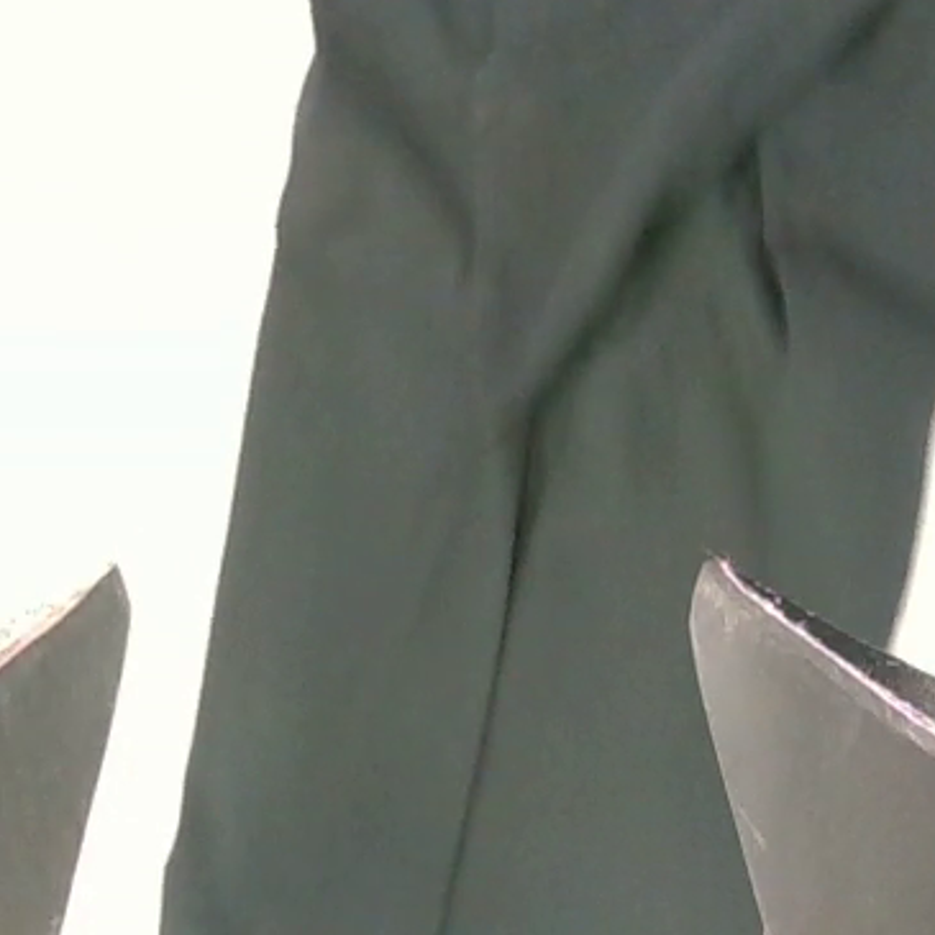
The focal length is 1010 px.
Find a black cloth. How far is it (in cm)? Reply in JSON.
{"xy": [649, 131], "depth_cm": 34.6}
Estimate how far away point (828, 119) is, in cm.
31.7
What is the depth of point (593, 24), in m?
0.356
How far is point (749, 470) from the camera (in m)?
0.329
